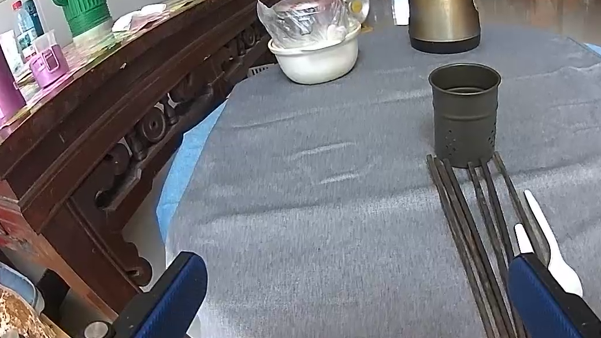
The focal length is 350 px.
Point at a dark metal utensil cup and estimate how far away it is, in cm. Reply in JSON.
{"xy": [464, 112], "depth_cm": 34.2}
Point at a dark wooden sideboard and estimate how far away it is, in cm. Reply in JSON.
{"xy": [84, 104], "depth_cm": 34.3}
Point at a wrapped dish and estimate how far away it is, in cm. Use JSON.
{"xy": [314, 43], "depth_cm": 57.5}
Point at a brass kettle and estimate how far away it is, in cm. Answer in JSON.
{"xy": [442, 3], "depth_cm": 59.7}
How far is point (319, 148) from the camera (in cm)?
45.4
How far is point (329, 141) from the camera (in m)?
0.46
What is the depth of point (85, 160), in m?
0.35
